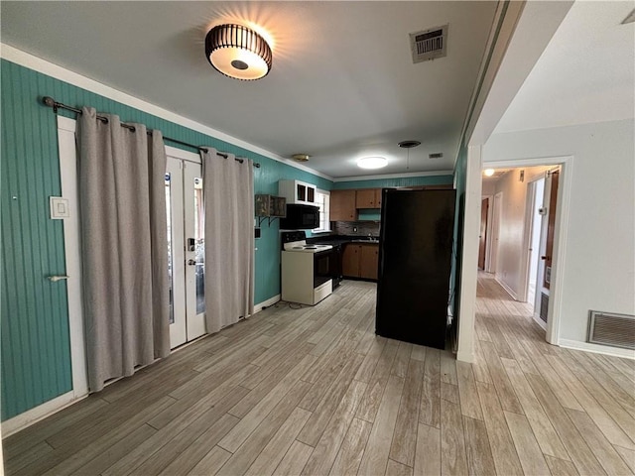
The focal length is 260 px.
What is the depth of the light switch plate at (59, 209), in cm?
189.4
